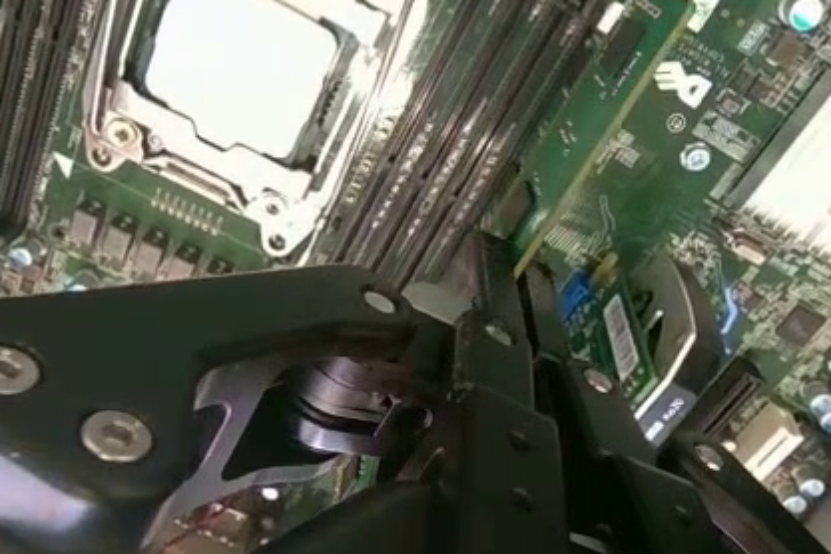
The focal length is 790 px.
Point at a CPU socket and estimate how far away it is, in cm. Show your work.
Location: (258, 30)
Opposite edges: (102, 12), (387, 103)
Size in pixels = √((387 - 102)² + (103 - 12)²) = 299 px
Real size ≈ 7.8 cm
Distance = focal length · real size / size in pixels = 790 · 7.8 / 299 = 20.6 cm
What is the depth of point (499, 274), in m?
0.153
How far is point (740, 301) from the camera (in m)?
0.242
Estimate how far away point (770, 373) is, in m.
0.255
